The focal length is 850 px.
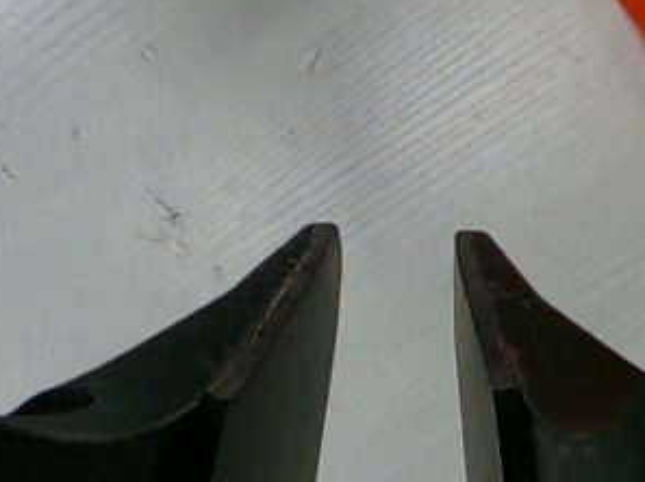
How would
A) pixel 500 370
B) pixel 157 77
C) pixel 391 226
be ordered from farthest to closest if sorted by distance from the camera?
pixel 391 226 > pixel 157 77 > pixel 500 370

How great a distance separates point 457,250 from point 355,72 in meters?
0.096

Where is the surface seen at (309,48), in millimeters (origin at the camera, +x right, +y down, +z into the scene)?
(-3, -52, 228)

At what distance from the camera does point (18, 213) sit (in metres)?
0.244

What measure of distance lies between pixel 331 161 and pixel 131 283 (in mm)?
68

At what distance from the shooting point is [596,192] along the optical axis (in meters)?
0.254

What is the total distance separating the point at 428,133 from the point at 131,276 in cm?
9.5

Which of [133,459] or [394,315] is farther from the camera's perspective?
[394,315]

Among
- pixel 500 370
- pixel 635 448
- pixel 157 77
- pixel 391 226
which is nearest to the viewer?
pixel 635 448

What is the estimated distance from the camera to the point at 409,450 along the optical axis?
293 millimetres

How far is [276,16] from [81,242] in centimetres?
8.5

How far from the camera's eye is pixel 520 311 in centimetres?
10.1

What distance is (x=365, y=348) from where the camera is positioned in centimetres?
27.3

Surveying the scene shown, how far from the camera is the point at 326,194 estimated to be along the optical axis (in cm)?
24.8

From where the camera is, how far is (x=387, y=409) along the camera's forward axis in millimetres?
285

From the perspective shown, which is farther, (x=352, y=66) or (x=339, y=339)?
(x=339, y=339)

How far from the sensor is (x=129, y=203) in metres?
0.245

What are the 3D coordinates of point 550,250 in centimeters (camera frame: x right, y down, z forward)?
(7.2, 0.3, 26.2)

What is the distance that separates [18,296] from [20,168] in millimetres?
40

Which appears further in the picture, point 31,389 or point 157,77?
point 31,389

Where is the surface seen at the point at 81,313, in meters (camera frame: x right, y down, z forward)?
(-0.069, 0.020, 0.259)

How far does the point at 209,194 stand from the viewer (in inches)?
9.66
